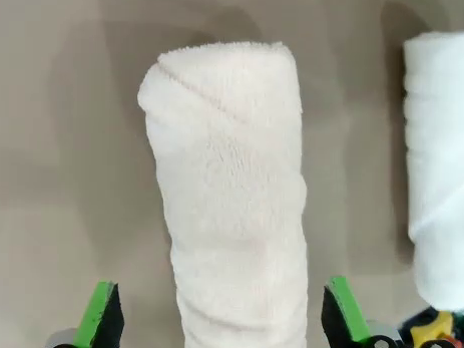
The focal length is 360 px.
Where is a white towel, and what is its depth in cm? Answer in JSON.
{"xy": [220, 103], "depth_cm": 14.5}
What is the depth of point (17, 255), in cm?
20.1
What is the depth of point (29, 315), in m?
0.213
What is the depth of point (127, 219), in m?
0.216
